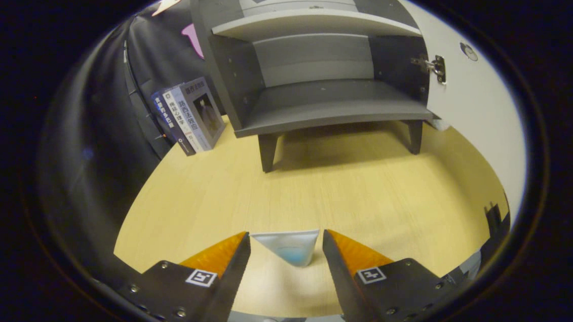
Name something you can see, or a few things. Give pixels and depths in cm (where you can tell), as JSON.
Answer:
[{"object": "grey cabinet", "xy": [263, 83], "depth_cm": 41.1}, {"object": "light wooden table", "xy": [344, 195], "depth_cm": 25.1}, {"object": "metal hinge", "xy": [434, 66]}]

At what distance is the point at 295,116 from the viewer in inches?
9.66

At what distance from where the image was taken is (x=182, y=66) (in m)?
0.46

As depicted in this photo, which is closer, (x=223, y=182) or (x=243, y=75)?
(x=243, y=75)

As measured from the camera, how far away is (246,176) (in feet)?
1.09

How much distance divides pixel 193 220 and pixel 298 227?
0.20 metres

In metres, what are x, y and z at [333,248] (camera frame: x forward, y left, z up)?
(0.114, -0.038, -0.082)

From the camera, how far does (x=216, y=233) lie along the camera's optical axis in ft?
0.76

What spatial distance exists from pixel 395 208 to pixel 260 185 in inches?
9.41

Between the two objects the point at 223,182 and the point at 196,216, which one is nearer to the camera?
the point at 196,216

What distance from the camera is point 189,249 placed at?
21.0cm

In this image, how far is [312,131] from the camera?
0.42 metres

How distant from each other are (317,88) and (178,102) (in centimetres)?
35.0

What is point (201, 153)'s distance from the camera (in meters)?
0.46

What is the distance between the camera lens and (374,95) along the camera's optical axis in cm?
27.6

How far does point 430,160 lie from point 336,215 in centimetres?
26.5

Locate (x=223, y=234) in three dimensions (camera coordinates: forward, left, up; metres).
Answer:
(0.230, 0.102, -0.134)

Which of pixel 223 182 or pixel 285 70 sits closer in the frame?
pixel 223 182
